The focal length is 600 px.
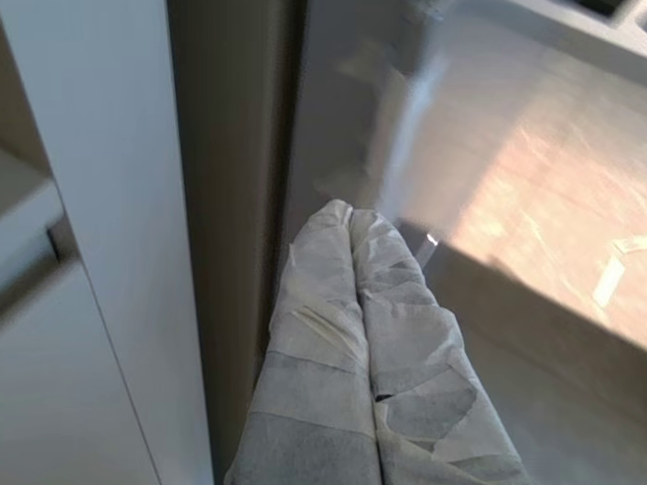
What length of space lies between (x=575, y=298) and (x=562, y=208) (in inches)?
12.72

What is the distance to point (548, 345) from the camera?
1503 millimetres

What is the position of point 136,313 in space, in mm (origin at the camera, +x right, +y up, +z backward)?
(-107, -41, -337)

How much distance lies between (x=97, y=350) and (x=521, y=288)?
1.447 meters

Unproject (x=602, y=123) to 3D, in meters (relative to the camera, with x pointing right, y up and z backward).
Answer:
(0.931, 0.396, -2.056)

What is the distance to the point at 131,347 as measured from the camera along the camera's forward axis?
0.342m

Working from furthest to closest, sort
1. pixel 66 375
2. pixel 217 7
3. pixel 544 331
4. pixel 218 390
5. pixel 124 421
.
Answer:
pixel 544 331
pixel 218 390
pixel 124 421
pixel 66 375
pixel 217 7

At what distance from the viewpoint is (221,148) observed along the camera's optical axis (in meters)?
0.284

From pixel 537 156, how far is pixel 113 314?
182.3 cm

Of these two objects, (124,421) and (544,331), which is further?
(544,331)

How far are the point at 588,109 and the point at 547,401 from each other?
1.136 m

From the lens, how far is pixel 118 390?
1.141 feet

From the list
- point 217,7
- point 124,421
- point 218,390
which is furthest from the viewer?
point 218,390

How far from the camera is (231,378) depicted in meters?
0.496

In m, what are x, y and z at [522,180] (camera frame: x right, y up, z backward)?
(0.601, 0.188, -1.858)

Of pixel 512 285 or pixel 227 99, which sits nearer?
pixel 227 99

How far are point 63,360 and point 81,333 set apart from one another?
1.5 cm

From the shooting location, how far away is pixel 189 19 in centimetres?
23.9

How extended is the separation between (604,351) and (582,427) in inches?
8.87

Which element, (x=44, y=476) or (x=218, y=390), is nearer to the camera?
(x=44, y=476)

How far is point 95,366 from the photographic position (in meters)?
0.313

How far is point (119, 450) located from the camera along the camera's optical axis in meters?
0.380

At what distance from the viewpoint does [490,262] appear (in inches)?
64.98
